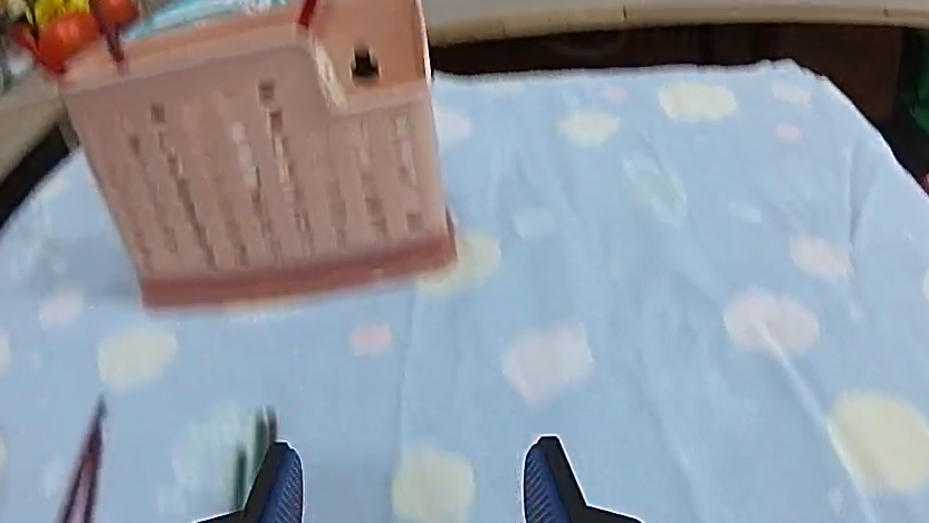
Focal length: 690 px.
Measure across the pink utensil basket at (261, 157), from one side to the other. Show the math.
Physical size ~ 15.5 cm
Edge pixels: (235, 16), (292, 294)
Size in pixels = sqrt((292 - 235)**2 + (294 - 16)**2) = 284 px
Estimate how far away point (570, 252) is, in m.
0.365
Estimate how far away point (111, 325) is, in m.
0.380
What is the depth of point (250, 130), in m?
0.316
